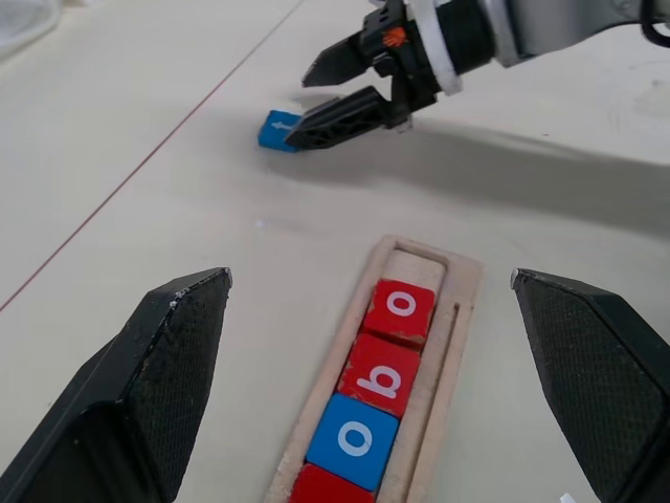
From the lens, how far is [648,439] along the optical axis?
60 mm

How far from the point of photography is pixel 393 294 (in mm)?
210

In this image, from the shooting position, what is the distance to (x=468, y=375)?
0.196m

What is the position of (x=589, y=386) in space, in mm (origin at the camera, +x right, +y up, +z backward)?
(45, -23, -72)

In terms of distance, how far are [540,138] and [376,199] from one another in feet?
0.457

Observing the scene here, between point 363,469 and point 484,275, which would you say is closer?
point 363,469

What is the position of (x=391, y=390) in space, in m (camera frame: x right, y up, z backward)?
(0.025, -0.060, -0.182)

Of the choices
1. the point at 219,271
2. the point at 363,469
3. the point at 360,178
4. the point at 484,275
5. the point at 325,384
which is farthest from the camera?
the point at 360,178

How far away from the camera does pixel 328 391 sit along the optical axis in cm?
18.6

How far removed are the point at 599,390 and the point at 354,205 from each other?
0.200 meters

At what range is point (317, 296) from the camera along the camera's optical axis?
0.222 meters

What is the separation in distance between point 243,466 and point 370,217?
5.95 inches

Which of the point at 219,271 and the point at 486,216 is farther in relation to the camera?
the point at 486,216

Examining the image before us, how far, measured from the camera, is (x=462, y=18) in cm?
21.9

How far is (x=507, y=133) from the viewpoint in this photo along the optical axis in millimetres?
303

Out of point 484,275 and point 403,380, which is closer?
point 403,380

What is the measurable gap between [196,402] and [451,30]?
22.5 cm

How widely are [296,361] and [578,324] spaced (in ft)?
0.478

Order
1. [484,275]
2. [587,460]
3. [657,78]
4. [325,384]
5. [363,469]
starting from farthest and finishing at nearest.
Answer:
[657,78]
[484,275]
[325,384]
[363,469]
[587,460]

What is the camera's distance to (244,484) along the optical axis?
16.9 centimetres

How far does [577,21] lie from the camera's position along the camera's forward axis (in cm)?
20.9

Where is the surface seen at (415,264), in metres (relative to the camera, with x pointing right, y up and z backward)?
(0.045, -0.006, -0.232)

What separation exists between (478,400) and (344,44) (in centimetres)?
24.1
